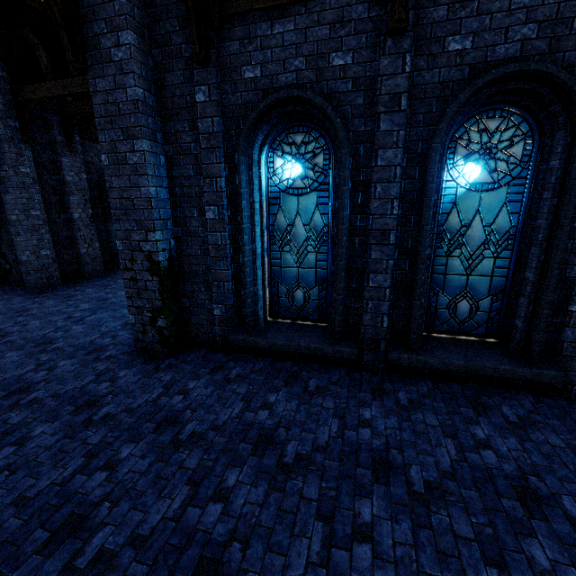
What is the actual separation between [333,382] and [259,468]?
210cm

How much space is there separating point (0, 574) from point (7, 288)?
12806 millimetres

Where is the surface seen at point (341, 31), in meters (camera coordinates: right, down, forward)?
(0.78, -3.74, 4.20)

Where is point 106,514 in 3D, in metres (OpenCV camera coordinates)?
(-1.87, 2.33, 2.97)

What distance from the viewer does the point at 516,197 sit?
177 inches

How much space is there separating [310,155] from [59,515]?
5854 mm

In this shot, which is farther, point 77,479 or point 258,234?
point 258,234

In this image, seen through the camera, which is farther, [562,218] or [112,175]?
[112,175]

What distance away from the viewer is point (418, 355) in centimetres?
483

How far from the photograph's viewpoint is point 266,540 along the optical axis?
2.72 meters

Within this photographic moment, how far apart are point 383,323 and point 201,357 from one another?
3.74 meters

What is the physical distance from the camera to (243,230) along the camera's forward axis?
511 cm

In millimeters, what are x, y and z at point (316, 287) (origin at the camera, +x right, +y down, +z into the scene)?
(565, -9, 5742)

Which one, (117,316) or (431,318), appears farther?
(117,316)

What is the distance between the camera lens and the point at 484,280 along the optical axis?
4.92 meters

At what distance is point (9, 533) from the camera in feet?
9.20

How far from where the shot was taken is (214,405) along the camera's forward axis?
15.0 ft

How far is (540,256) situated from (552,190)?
3.01ft

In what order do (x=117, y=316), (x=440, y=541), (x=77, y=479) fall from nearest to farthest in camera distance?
(x=440, y=541), (x=77, y=479), (x=117, y=316)

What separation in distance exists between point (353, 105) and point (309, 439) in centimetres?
491

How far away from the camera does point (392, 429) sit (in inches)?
159

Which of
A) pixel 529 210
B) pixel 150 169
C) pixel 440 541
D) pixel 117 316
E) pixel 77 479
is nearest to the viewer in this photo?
pixel 440 541

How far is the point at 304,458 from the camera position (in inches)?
142
